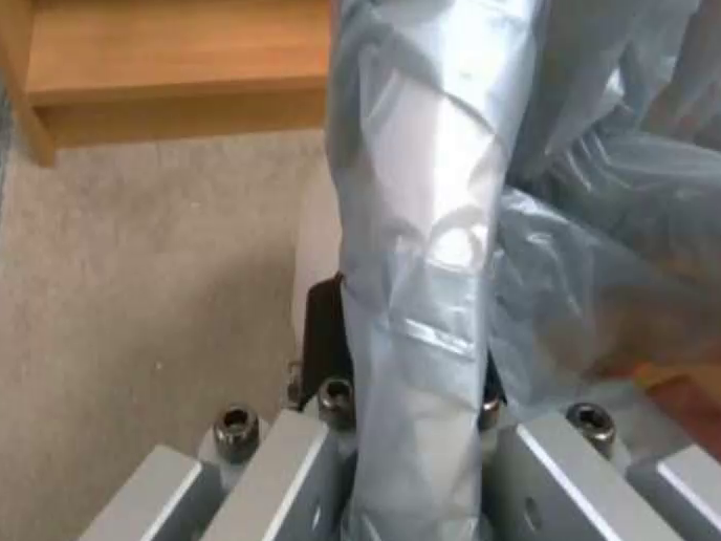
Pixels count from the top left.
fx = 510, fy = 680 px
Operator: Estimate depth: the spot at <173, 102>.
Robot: 18.0 in.
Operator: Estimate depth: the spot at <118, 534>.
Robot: 2.9 in.
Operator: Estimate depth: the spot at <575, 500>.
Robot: 3.1 in.
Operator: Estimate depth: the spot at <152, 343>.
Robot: 16.3 in.
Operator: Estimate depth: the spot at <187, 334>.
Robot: 16.6 in.
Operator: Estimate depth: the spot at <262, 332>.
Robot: 17.1 in.
